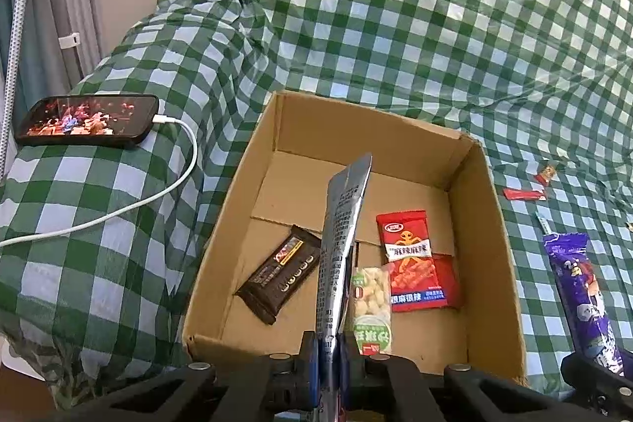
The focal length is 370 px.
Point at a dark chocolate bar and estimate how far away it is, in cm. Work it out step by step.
Pixel: (281, 273)
Endpoints: (266, 258), (299, 287)
Apparent size = √((299 - 266)² + (287 - 258)²) = 44 px
Physical size ≈ 4.6 cm
Depth = focal length · physical size / apparent size = 370 · 4.6 / 44 = 38.7 cm
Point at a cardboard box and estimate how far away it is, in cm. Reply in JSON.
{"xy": [507, 266], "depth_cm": 33.4}
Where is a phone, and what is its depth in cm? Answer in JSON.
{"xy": [88, 120], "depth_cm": 29.4}
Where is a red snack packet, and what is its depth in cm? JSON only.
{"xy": [415, 261], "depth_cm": 41.7}
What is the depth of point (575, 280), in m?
0.165
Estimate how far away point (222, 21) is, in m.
0.518
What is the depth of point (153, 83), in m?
0.370
